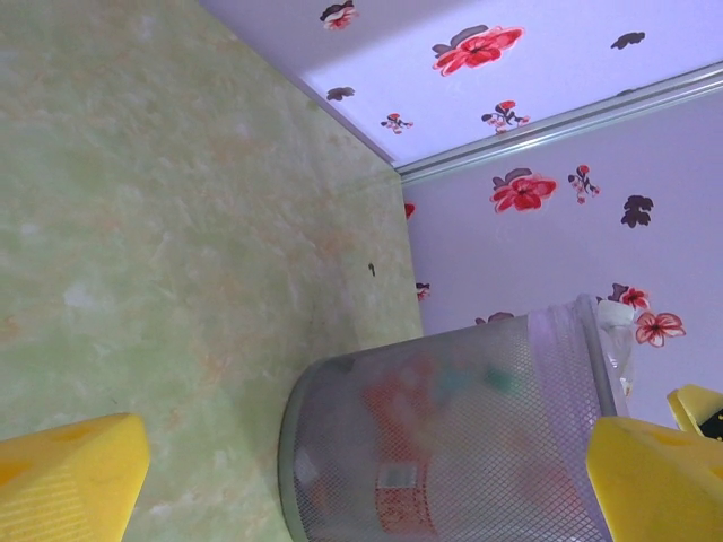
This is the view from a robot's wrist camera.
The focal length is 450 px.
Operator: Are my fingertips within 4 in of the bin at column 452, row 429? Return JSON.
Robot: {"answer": false}
